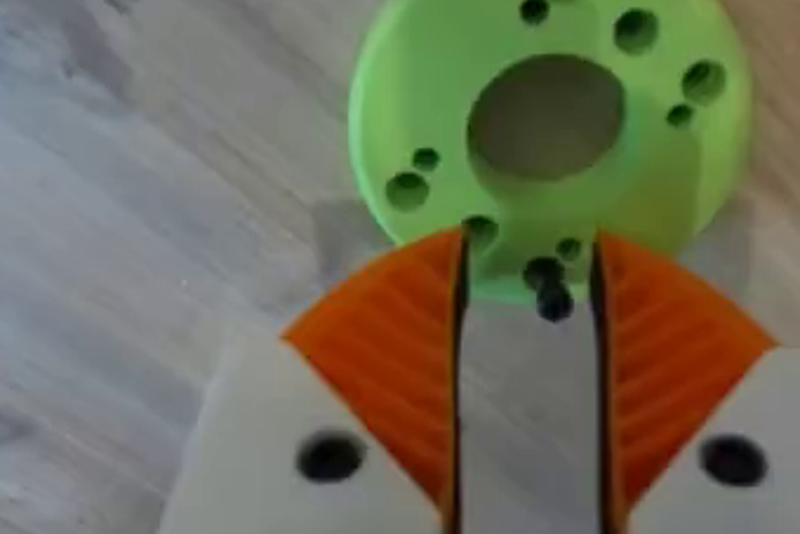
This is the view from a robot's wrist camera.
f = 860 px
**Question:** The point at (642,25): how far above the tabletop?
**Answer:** 1.5 centimetres

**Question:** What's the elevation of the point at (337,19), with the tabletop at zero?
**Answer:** 0.0 centimetres

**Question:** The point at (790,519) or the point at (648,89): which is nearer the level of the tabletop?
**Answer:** the point at (648,89)

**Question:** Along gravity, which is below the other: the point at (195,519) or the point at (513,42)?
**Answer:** the point at (513,42)

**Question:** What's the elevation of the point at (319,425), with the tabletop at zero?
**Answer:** 10.7 centimetres

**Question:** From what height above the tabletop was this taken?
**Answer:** 19.8 centimetres

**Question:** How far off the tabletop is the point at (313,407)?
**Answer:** 10.3 centimetres

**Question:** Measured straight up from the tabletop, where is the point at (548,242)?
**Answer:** 1.7 centimetres

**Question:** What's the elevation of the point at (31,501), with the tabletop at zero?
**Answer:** 0.0 centimetres

